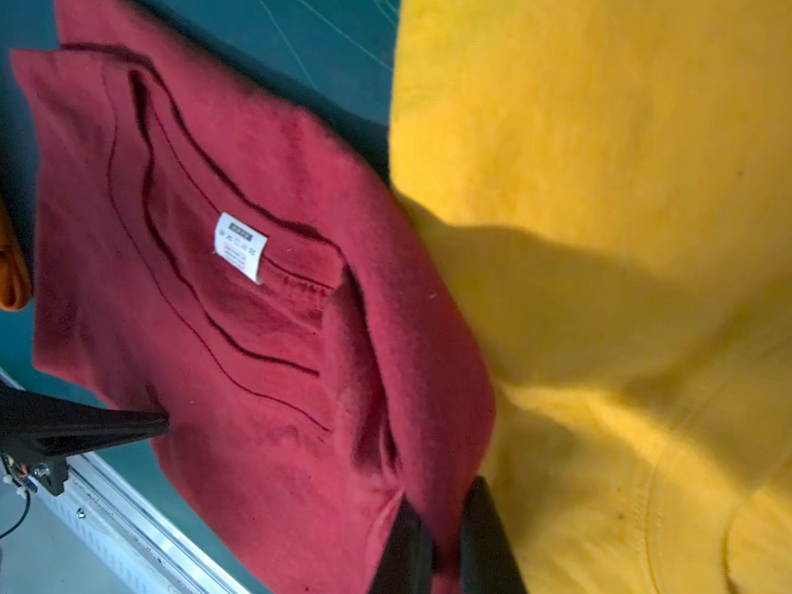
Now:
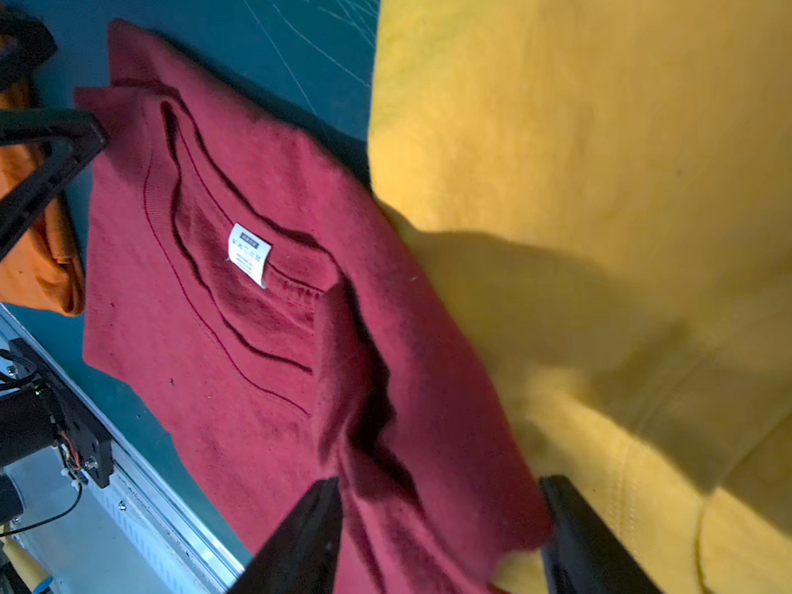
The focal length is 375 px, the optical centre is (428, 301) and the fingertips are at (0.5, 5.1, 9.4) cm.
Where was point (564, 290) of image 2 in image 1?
[601, 292]
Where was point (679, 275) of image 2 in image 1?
[724, 280]
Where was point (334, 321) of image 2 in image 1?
[348, 324]
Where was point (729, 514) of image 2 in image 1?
[763, 512]
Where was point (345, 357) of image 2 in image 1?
[360, 361]
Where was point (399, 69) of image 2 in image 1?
[431, 46]
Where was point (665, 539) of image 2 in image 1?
[693, 535]
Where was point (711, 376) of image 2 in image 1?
[756, 380]
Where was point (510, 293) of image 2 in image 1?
[541, 293]
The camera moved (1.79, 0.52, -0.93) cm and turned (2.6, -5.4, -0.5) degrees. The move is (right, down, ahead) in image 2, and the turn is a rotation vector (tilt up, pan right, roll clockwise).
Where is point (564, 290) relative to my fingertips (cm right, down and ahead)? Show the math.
Same point in image 1: (601, 292)
Lens distortion: small
Corrected for the turn = (601, 292) rotated by (-2.6, 5.4, 0.5) degrees = (646, 311)
Shift in x = 646 - 564 = 82 px
Pixels from centre = 646 - 428 = 218 px
Depth = (focal length · move right - pixels from centre · move ahead) / shift = (375 · 1.79 - 218 · (-0.93)) / 82 = (671.25 - (-202.74)) / 82 = 873.99 / 82 = 10.7 cm
Right of the camera = (x - centre x) · depth / focal length = (564 - 428) · 10.7 / 375 = 3.9 cm
Down from the camera = (y - centre y) · depth / focal length = (290 - 301) · 10.7 / 375 = -0.3 cm
From the fingertips = (right, down, depth) - fingertips = (3.9, -0.3, 10.7) - (0.5, 5.1, 9.4) = (3.4, -5.4, 1.3) cm
Is that point where the fingertips would close? no
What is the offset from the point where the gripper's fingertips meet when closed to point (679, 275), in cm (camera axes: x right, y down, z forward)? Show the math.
Same point in image 1: (724, 280)
Lens distortion: small
Corrected for the turn = (724, 280) rotated by (-2.6, 5.4, 0.5) degrees = (786, 299)
Shift in x = 786 - 679 = 107 px
Pixels from centre = 786 - 428 = 358 px
Depth = (focal length · move right - pixels from centre · move ahead) / shift = (375 · 1.79 - 358 · (-0.93)) / 107 = (671.25 - (-332.94)) / 107 = 1004.19 / 107 = 9.4 cm
Right of the camera = (x - centre x) · depth / focal length = (679 - 428) · 9.4 / 375 = 6.3 cm
Down from the camera = (y - centre y) · depth / focal length = (275 - 301) · 9.4 / 375 = -0.7 cm
From the fingertips = (right, down, depth) - fingertips = (6.3, -0.7, 9.4) - (0.5, 5.1, 9.4) = (5.8, -5.8, 0.0) cm
Is that point where the fingertips would close? no
